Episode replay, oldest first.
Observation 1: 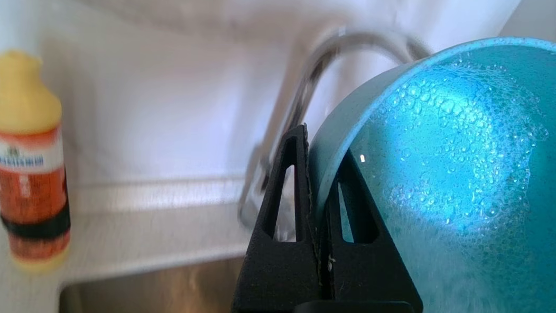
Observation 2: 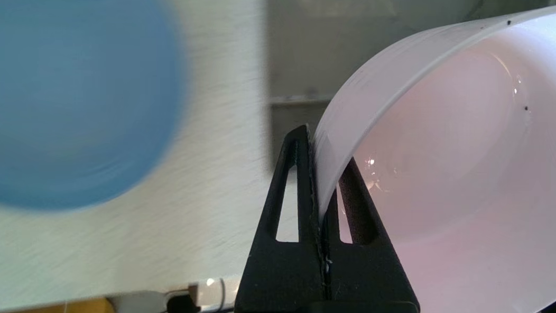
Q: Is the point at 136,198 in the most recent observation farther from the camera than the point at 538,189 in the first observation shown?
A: Yes
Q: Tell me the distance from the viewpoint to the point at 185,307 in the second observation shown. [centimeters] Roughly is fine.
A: 36 centimeters
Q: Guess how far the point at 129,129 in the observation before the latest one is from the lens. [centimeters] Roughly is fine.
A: 42 centimeters
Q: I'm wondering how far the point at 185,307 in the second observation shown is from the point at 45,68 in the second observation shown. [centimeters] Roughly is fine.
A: 26 centimeters
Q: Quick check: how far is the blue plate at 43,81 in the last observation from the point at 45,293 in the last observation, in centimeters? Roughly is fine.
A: 19 centimeters
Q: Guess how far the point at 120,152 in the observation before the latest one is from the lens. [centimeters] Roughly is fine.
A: 43 centimeters
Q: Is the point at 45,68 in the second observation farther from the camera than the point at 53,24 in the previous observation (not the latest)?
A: No
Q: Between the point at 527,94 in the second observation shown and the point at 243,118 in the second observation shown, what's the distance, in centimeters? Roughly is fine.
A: 20 centimeters
